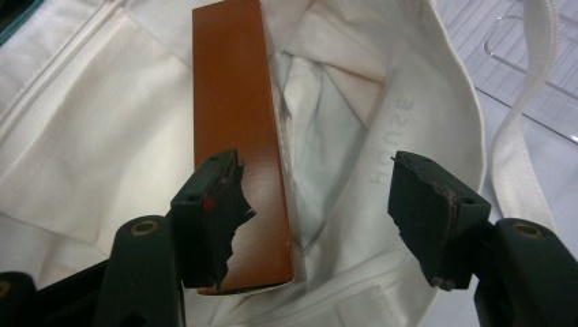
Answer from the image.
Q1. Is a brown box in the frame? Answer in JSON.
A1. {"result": true}

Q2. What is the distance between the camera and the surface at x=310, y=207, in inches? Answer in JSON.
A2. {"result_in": 8.1}

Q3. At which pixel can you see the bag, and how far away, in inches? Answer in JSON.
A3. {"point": [87, 136], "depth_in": 7.8}

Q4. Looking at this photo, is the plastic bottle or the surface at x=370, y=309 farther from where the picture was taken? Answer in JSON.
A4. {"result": null}

